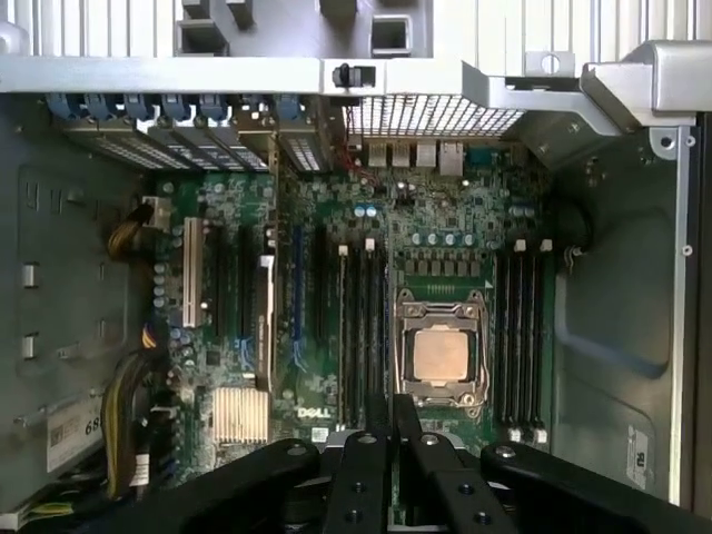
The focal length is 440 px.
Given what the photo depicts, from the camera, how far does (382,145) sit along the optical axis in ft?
1.089

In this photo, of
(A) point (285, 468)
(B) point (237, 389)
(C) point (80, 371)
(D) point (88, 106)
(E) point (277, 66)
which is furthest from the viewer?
(B) point (237, 389)

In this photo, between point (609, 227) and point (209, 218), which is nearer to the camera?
point (609, 227)

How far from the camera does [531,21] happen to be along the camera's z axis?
0.367 metres

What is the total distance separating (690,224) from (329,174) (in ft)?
0.783

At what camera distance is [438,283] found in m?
0.350

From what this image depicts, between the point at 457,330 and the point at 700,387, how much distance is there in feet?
0.550

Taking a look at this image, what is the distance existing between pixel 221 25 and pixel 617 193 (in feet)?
1.083

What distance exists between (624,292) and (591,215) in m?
0.065

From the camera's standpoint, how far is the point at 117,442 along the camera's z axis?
27.5cm

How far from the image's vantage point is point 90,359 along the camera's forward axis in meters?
0.286

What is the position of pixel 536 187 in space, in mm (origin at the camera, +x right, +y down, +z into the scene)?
(145, -68, 349)

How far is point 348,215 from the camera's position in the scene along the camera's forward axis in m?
0.352

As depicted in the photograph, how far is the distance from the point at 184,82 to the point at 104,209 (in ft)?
0.462

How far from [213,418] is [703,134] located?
35.9 cm

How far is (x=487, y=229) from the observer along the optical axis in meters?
0.350

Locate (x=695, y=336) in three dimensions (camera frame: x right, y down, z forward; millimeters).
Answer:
(156, 30, 199)

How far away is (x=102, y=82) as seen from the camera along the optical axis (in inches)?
7.91

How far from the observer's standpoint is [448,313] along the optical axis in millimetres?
347

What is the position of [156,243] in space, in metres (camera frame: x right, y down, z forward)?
(-0.161, -0.023, 0.353)

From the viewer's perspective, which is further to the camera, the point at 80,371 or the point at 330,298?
the point at 330,298

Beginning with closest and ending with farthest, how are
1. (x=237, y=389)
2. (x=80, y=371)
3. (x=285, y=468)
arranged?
(x=285, y=468), (x=80, y=371), (x=237, y=389)

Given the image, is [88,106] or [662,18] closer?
[88,106]
